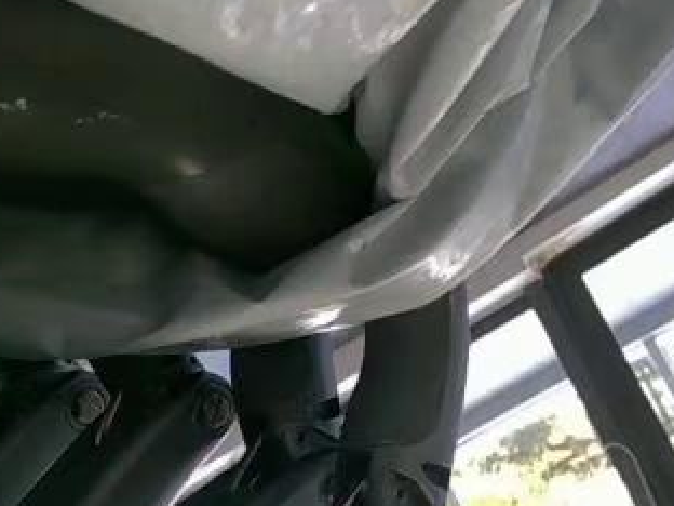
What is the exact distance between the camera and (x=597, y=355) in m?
3.08

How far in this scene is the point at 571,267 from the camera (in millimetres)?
3229

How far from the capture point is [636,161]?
2959 mm

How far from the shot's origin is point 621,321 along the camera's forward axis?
3173 millimetres
